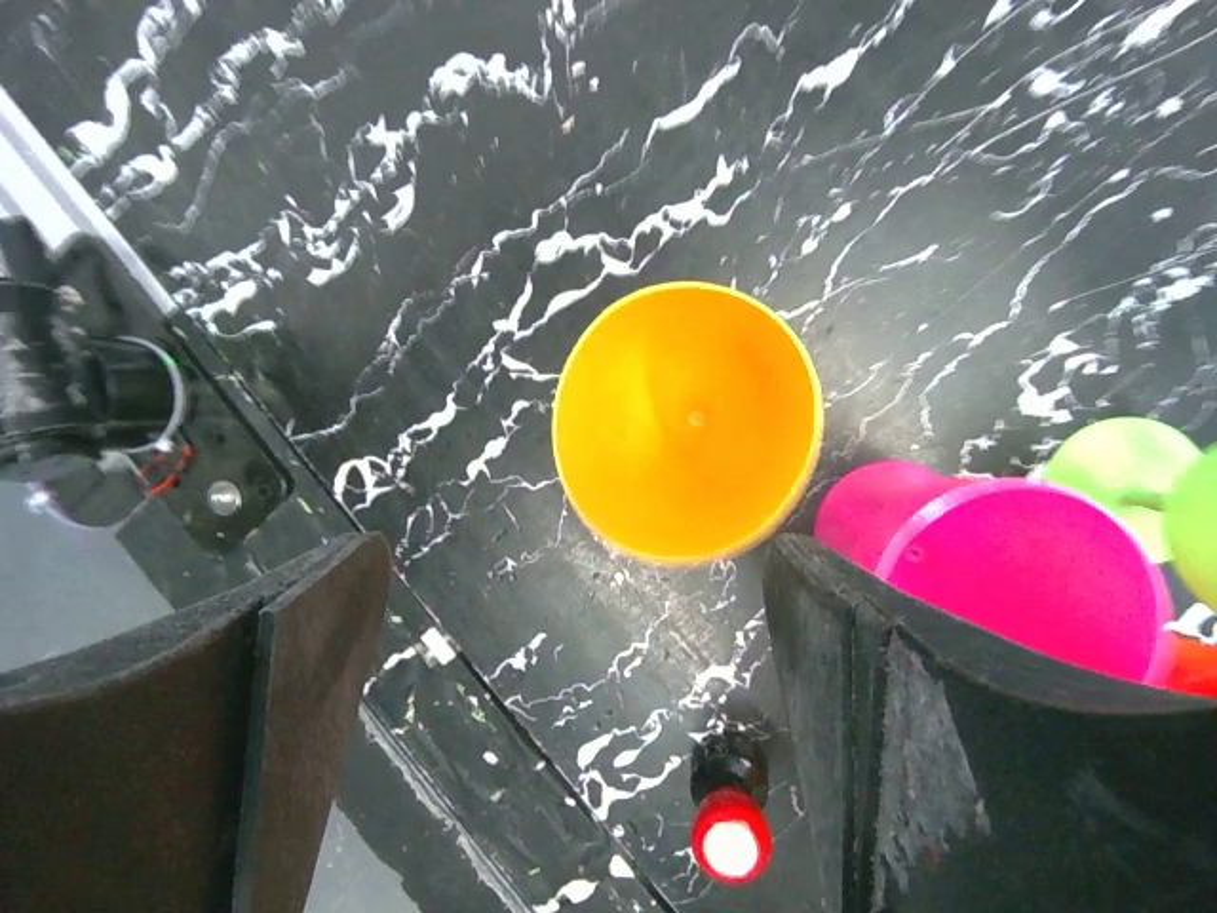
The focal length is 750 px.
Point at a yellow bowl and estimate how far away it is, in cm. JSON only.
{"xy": [687, 404], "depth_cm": 30.4}
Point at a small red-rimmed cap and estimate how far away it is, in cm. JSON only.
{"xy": [733, 837], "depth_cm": 32.3}
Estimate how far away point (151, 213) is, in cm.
42.7
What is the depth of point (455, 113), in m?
0.40
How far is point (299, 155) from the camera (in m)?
0.41
